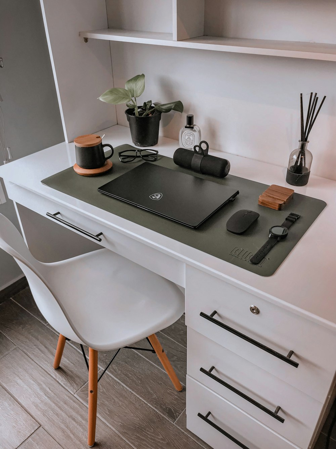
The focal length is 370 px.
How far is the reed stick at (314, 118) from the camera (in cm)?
113.3
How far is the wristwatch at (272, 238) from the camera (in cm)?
96.8
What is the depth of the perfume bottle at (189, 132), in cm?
143.1
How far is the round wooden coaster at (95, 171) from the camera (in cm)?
133.6
